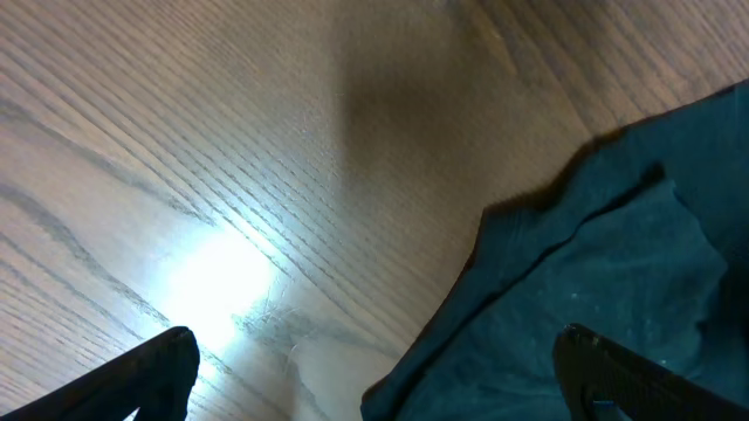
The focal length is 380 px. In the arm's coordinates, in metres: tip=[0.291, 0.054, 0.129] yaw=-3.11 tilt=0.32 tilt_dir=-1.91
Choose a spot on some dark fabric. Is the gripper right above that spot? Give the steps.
Dark fabric: pixel (638, 241)
Where the gripper would land: (348, 228)
Gap right in the image ≈ 0.194 m
Gap up in the image ≈ -0.010 m
Image right, in the arm's axes = (cos(yaw), sin(yaw)) = (cos(-3.11), sin(-3.11)) = (-1.000, -0.032)
Image up, in the arm's axes = (-sin(yaw), cos(yaw)) = (0.032, -1.000)
Move = gap right · image right + gap up · image up = 0.194 · (-1.000, -0.032) + (-0.010) · (0.032, -1.000) = (-0.194, 0.004) m
Target = tip + move = (0.291, 0.054) + (-0.194, 0.004) = (0.097, 0.058) m
Distance to move = √((-0.194)² + 0.004²) = 0.194 m
Lined up (within 0.02 m)? 0.194 ≥ 0.02, so no
